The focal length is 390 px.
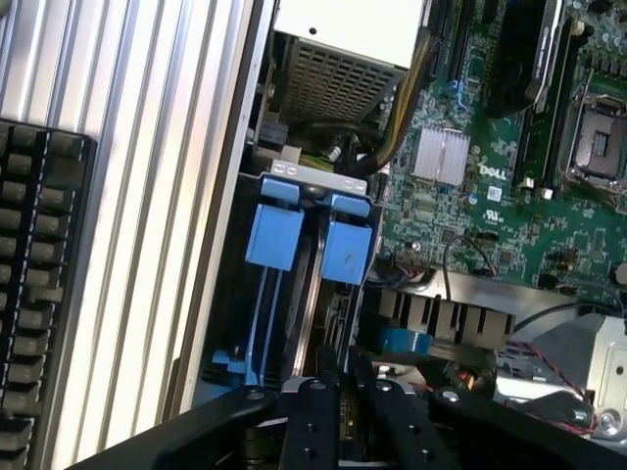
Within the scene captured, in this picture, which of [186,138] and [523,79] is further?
[186,138]

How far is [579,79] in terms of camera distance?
35.0cm

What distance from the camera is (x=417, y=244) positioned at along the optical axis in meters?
0.328

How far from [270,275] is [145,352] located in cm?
18.1

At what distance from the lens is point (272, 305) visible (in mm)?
212

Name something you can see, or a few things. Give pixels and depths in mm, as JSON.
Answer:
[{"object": "disk", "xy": [348, 250], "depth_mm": 178}, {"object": "keyboard", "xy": [39, 295], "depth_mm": 279}]

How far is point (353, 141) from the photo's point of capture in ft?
1.038

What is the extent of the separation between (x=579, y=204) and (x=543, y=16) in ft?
0.572

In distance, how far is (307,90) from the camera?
8.50 inches

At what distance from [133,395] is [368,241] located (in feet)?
0.847

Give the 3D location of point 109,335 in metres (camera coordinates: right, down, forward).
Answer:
(-0.167, 0.079, 0.314)

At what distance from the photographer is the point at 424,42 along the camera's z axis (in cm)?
24.1

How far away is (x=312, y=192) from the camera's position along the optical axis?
0.598 ft

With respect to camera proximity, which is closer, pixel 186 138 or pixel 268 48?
pixel 268 48

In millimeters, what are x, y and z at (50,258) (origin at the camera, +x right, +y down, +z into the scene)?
(-187, 13, 271)

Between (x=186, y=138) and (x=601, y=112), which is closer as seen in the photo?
(x=186, y=138)

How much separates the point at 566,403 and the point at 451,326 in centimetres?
7.4

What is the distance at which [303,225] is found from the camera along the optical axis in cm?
19.8
